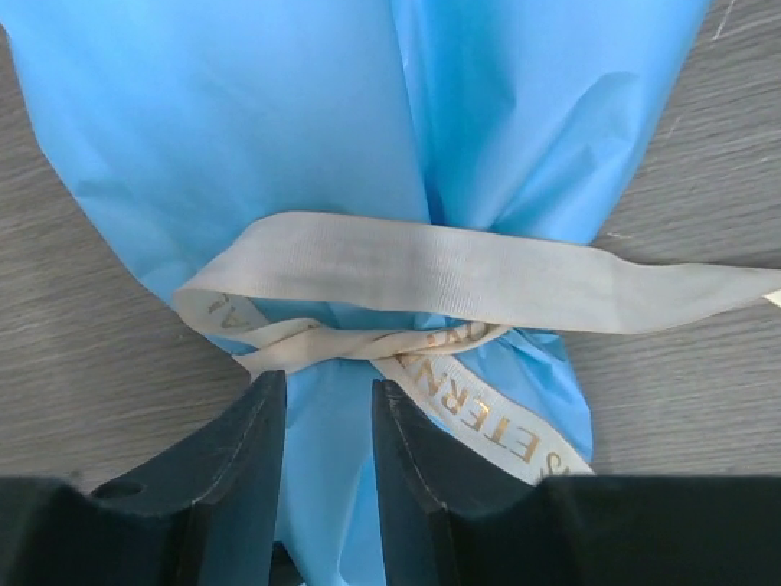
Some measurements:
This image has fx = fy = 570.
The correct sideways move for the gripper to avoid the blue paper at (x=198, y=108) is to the right.
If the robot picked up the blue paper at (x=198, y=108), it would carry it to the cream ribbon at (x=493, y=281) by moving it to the right in the frame.
